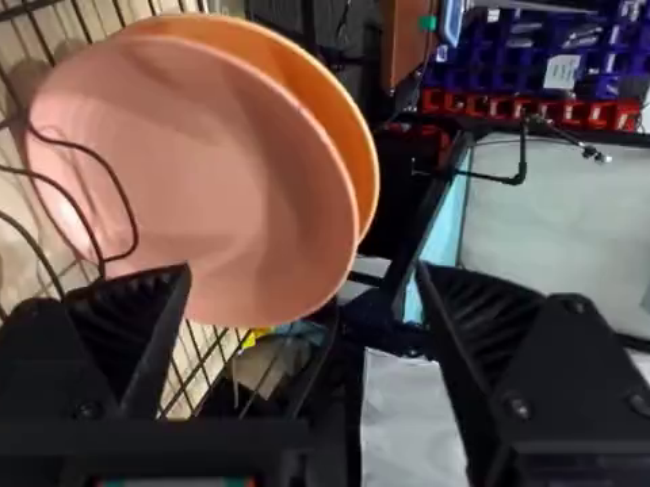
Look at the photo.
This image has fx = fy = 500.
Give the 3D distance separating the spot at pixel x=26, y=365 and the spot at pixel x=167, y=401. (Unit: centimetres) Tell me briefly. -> They're about 31.9 centimetres apart.
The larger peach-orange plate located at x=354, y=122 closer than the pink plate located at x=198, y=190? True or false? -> True.
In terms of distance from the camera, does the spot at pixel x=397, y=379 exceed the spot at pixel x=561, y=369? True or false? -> True.
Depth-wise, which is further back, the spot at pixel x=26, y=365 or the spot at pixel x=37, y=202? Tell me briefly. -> That's the spot at pixel x=37, y=202.
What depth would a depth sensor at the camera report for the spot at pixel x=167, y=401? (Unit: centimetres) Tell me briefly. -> About 42.2 centimetres from the camera.
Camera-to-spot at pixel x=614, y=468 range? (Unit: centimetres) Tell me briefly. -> That's 11.5 centimetres.
